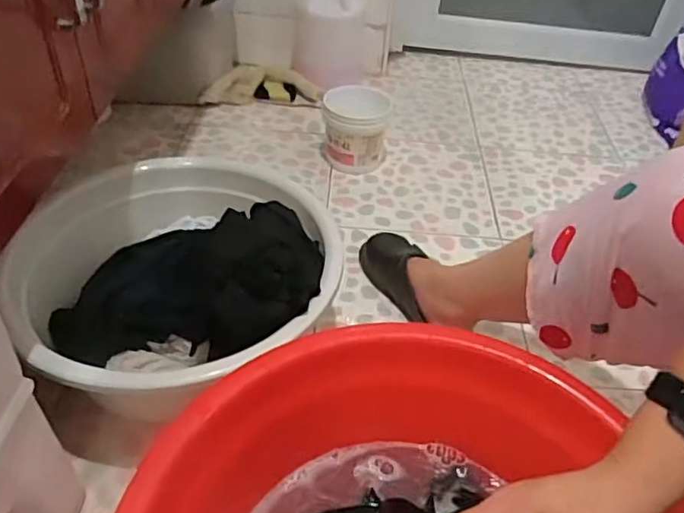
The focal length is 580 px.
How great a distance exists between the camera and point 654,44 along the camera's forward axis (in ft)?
4.74

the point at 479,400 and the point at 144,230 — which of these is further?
the point at 144,230

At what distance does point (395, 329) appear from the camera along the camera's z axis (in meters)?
0.61

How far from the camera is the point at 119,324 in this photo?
0.69 m

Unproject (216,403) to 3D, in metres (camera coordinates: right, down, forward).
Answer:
(-0.116, 0.137, 0.545)

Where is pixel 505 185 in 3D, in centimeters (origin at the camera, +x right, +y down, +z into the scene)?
(31.7, -13.8, 112.5)

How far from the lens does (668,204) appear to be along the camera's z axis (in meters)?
0.48

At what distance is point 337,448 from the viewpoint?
63.9cm

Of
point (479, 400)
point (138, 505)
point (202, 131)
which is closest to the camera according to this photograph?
point (138, 505)

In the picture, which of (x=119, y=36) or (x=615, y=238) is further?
(x=119, y=36)

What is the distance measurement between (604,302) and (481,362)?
0.448 ft

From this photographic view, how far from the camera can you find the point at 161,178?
0.84 meters

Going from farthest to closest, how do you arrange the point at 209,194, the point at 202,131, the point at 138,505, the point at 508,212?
the point at 202,131, the point at 508,212, the point at 209,194, the point at 138,505

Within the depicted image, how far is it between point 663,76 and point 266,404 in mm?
1190

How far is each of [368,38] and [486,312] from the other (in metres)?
0.88

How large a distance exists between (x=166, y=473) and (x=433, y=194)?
0.73 metres

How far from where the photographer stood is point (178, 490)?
50.3cm

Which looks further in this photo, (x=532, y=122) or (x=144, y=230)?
(x=532, y=122)

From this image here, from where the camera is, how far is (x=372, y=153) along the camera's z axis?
1.09 m

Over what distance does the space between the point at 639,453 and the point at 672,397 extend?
0.05 metres

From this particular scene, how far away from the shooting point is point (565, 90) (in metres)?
1.42

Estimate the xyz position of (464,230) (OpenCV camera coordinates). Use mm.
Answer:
(216, -45, 1018)

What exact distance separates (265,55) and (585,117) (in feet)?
2.51
